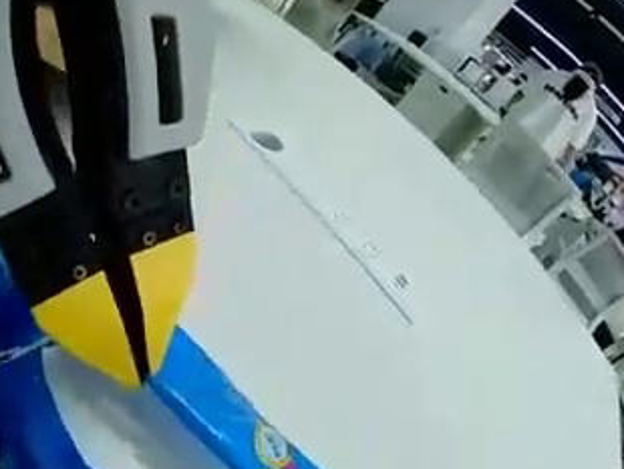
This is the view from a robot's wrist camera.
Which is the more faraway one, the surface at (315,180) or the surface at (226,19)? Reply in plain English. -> It would be the surface at (226,19).
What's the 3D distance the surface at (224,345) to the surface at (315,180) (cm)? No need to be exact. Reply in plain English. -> Best guess: 26 centimetres.
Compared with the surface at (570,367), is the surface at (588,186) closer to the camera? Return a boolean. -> false
